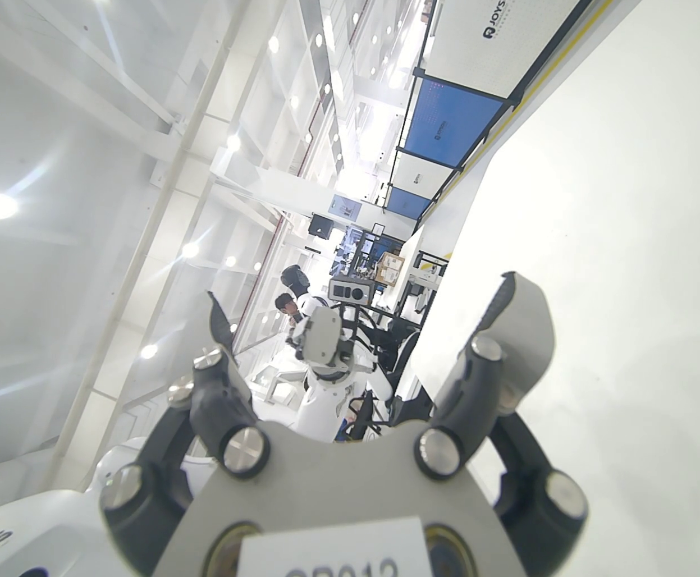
**How far does the camera sit from the point at (456, 261)? Roughly is fine. Use a full sentence.**
The estimated depth of the point at (456, 261) from the camera is 0.6 m.

**Is the point at (494, 230) nearer than 0.3 m to the camera or not? Reply YES or NO.**
NO

**Would you say the point at (599, 186) sits under 0.54 m away from the camera? Reply YES or NO.**
YES

